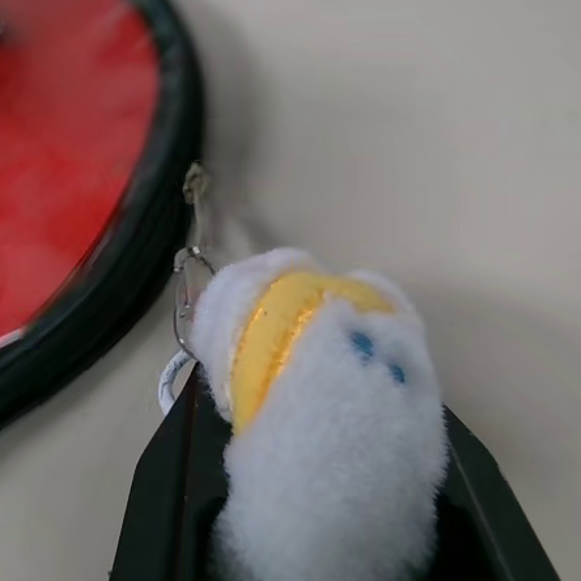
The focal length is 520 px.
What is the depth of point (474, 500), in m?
0.061
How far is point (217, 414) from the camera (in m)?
0.072
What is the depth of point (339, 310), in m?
0.067
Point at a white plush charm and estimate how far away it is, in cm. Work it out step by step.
Position in the image: (314, 356)
Edge pixels: (229, 444), (442, 420)
Apparent size = sqrt((442 - 229)^2 + (444 - 420)^2) = 214 px
Real size ≈ 2.7 cm
Distance = focal length * real size / apparent size = 520 * 2.7 / 214 = 6.6 cm
